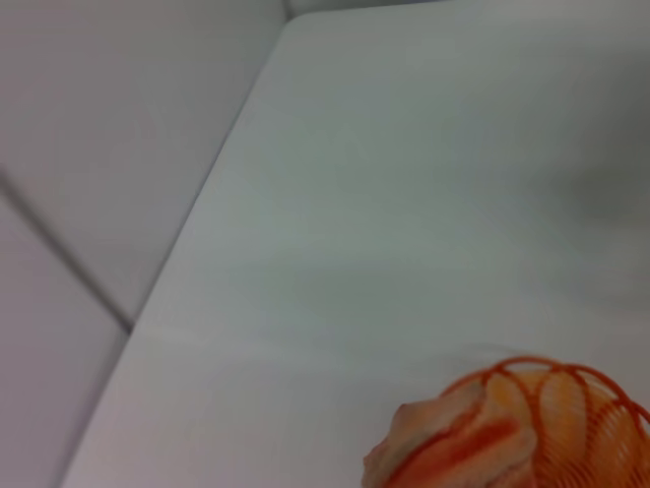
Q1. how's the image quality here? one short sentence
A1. The image is soft and blurry, with dull, dim lighting.

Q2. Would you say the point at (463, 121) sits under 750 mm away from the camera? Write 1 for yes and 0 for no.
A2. 1

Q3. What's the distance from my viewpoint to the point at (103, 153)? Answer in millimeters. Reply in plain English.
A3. It's about 401 mm away.

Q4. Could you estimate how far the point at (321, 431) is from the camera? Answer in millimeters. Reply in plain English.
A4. 363 mm.

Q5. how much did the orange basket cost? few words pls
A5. Can't tell from the photo.

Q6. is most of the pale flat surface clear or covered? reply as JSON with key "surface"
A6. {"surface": "clear"}

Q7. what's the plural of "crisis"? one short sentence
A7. The plural of "crisis" is "crises".

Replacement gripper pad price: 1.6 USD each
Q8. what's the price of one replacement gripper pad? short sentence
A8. One replacement gripper pad costs 1.6 USD.

